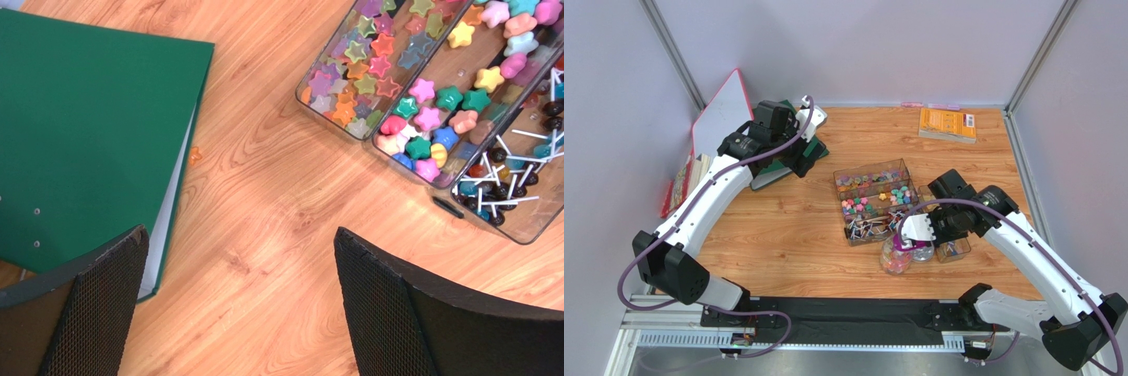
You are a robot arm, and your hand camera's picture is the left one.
(1) lateral offset of the green binder seen at x=52, y=133 from the gripper fingers in cm?
Solution: left: 21.2
(2) What advance is still needed to bring the fingertips level with the green binder seen at x=52, y=133 in cm? Leave out the unit.
Solution: 20.6
